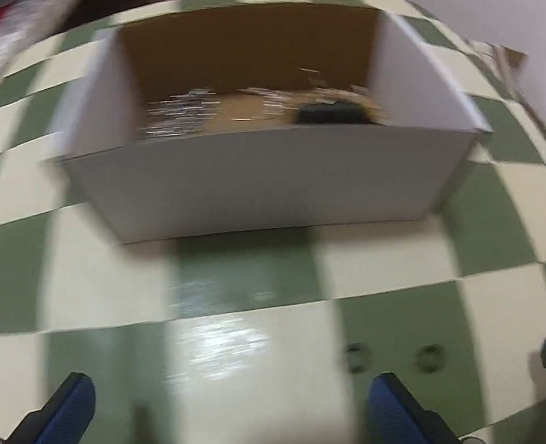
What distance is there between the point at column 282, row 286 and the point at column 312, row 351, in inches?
Approximately 1.3in.
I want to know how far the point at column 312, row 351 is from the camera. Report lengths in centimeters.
Approximately 14.3cm.
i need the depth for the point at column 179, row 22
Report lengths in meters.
It's roughly 0.178m from the lens.
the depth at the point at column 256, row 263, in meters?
The point at column 256, row 263 sits about 0.165m away.
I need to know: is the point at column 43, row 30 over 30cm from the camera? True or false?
true
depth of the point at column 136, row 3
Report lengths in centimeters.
Roughly 141.0cm.
